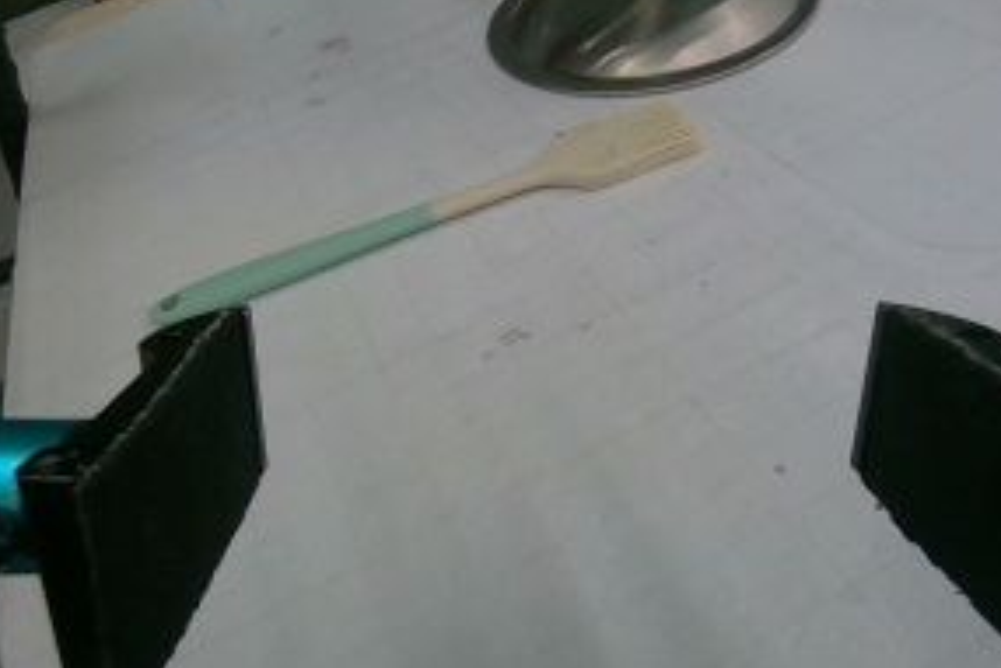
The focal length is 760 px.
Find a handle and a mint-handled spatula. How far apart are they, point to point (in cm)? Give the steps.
Handle: at (274, 271), depth ≈ 26.9 cm
Mint-handled spatula: at (624, 145), depth ≈ 27.1 cm
Offset across the image ≈ 13.2 cm
Depth offset = 27.1 - 26.9 = 0.2 cm
Distance = sqrt(offset across the image^2 + depth offset^2) = sqrt(13.2^2 + 0.2^2) = 13.2 cm
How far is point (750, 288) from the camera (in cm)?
22.2
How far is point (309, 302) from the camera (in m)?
0.260
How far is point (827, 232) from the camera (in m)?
0.230
